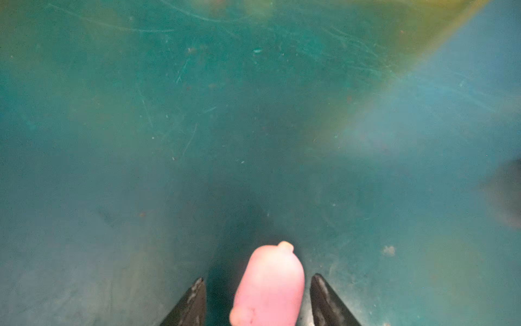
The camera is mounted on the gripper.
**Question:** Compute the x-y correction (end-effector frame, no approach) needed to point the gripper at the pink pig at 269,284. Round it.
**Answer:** Right: 1cm, up: 1cm.

